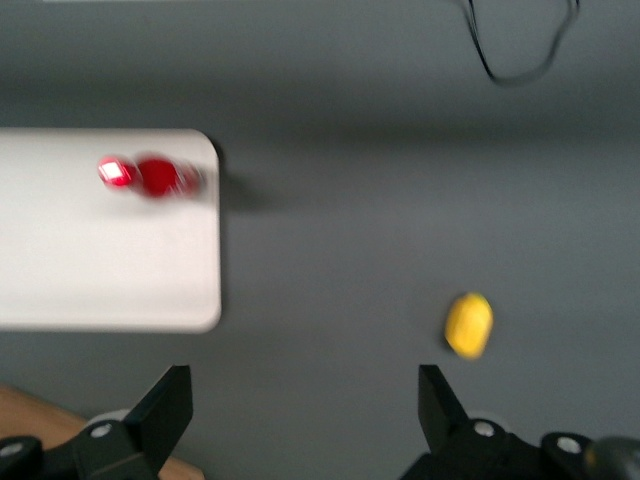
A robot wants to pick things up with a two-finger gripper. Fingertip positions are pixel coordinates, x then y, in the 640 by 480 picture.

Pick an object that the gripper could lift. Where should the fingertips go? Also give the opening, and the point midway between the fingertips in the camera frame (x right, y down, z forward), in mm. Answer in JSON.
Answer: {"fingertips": [[124, 146], [150, 200]], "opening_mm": 59, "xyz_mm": [-188, -68, 387]}

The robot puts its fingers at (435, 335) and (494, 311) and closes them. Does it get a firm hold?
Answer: Yes

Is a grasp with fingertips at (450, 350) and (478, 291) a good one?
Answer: Yes

